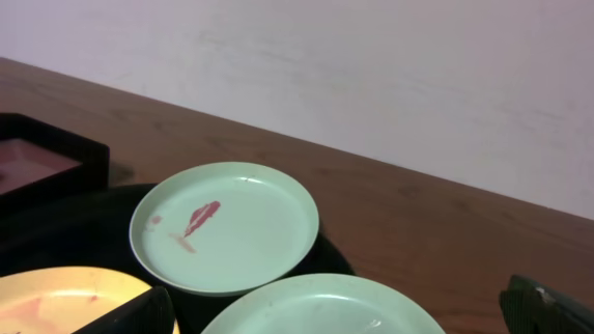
gripper pushed 16 centimeters where it points... still short of the yellow plate at 52,306?
A. Yes B. No
Answer: B
Say whether the arm needs to shift left or right to align with the back mint plate at 225,228.
A. right B. left
Answer: B
How far should the hand move laterally to line up with the yellow plate at 52,306?
A. 21.1 centimeters to the right B. 21.1 centimeters to the left
Answer: B
Please report the distance between the lens and the back mint plate at 225,228.
A. 72.6 centimeters B. 35.1 centimeters
Answer: B
